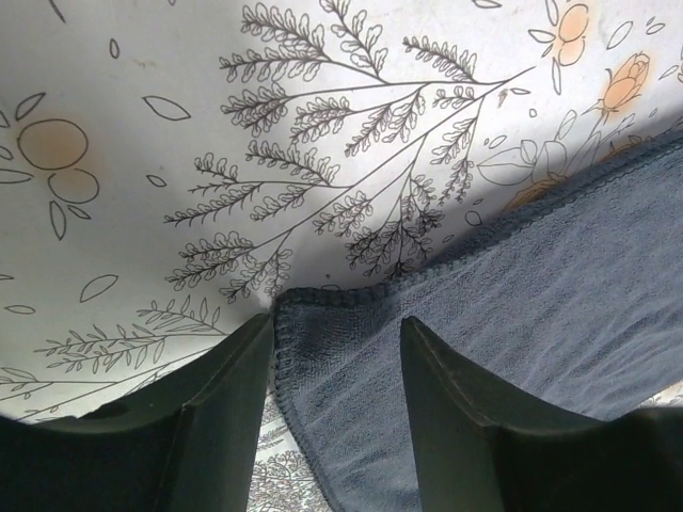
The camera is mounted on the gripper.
Input: Does the towel at (x=583, y=268) lie beyond 10 centimeters of the camera?
A) Yes
B) No
Output: A) Yes
Input: Quick sanity check: the spot at (x=586, y=378) more than 10 centimeters out from the camera?
A) No
B) Yes
Output: B) Yes
Input: How far is it from the spot at (x=335, y=468) over to the towel at (x=583, y=268)?
A) 15.2 centimeters
B) 24.4 centimeters
Output: A) 15.2 centimeters
Input: Camera distance of the spot at (x=567, y=203)?
A) 4.0 centimeters
B) 17.5 centimeters
C) 1.9 centimeters
D) 8.3 centimeters
Output: B) 17.5 centimeters
Input: I'm trying to tell which is farther from the camera, the spot at (x=31, y=365) or the spot at (x=116, y=150).
A) the spot at (x=116, y=150)
B) the spot at (x=31, y=365)
Output: B) the spot at (x=31, y=365)
